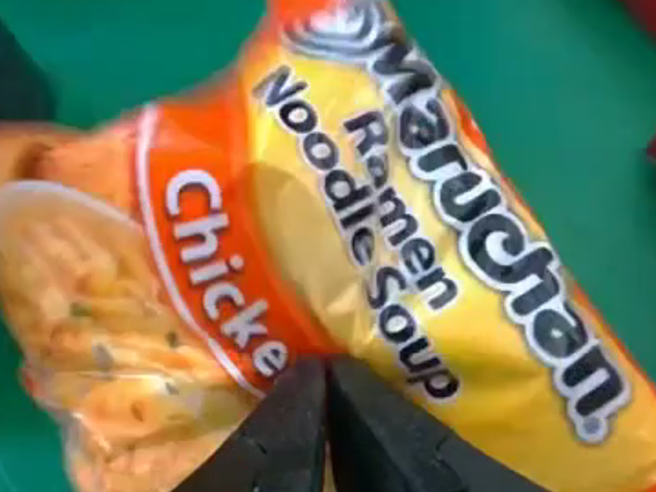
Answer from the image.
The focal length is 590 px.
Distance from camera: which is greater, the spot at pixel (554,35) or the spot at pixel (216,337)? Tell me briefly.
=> Probably the spot at pixel (554,35).
